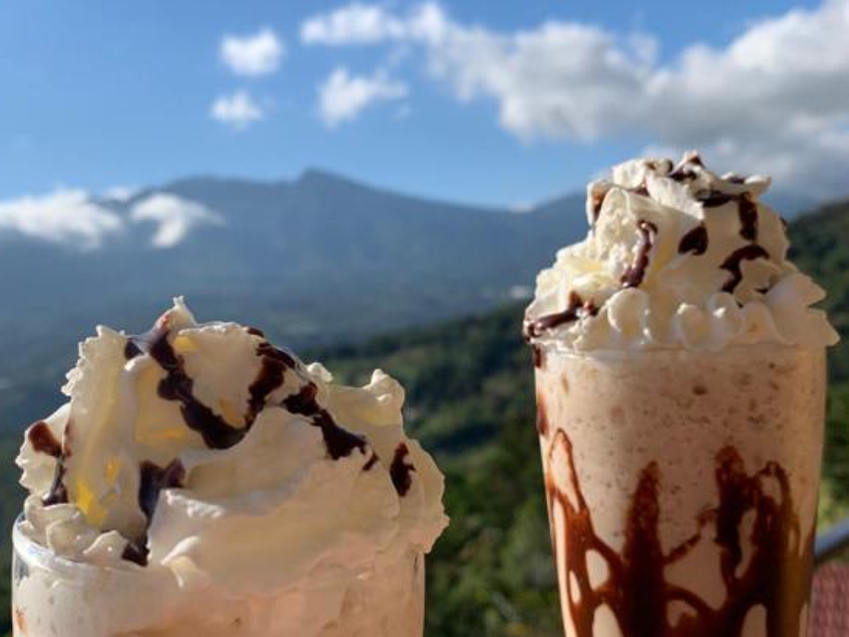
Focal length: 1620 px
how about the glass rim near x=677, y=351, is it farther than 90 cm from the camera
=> No
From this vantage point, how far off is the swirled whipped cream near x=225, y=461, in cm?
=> Its depth is about 32.0 cm.
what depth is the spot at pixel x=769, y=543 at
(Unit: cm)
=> Roughly 41.0 cm from the viewpoint.
